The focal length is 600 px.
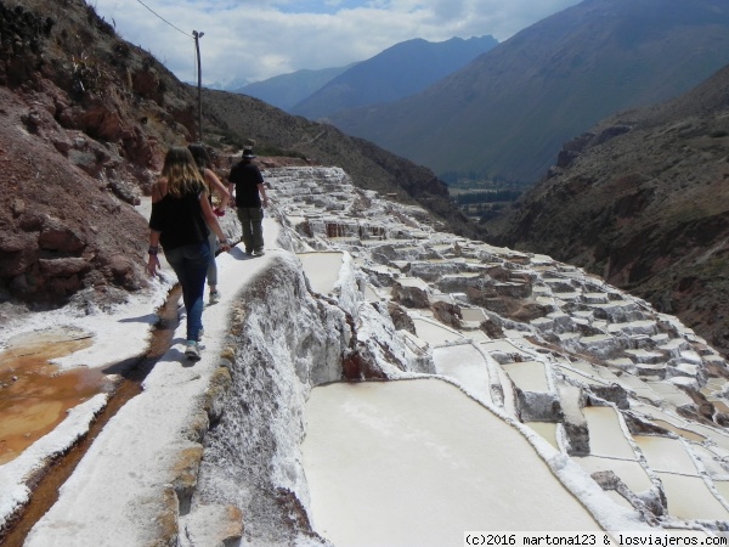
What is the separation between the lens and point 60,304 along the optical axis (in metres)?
5.79

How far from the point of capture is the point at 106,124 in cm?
893

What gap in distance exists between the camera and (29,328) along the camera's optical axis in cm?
539

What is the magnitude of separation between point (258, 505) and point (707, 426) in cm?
1678

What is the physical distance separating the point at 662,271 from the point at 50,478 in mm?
53904

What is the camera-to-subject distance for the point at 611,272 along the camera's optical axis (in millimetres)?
57688

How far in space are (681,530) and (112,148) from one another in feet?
29.6

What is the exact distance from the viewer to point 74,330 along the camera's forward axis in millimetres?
5457

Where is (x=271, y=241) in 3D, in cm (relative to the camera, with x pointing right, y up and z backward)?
(-142, 49, -923)

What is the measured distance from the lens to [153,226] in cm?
478

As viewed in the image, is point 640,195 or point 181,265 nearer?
point 181,265

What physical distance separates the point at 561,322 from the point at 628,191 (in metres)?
47.7

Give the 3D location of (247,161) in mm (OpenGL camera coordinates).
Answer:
(-1529, 1466, -7875)

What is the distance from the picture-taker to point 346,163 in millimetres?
72875

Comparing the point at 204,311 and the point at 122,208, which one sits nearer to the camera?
the point at 204,311

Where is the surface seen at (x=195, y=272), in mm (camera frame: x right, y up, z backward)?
(-1370, 5, -4879)

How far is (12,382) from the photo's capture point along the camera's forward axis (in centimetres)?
448

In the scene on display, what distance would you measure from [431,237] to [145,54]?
1543 cm

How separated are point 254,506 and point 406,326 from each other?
852cm

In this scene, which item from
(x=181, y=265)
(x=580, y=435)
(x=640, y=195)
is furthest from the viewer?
(x=640, y=195)

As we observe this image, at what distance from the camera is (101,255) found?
6215 millimetres

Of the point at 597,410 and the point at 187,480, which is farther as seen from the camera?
the point at 597,410

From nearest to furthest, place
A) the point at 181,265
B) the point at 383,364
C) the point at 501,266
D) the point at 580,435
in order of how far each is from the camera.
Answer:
1. the point at 181,265
2. the point at 383,364
3. the point at 580,435
4. the point at 501,266
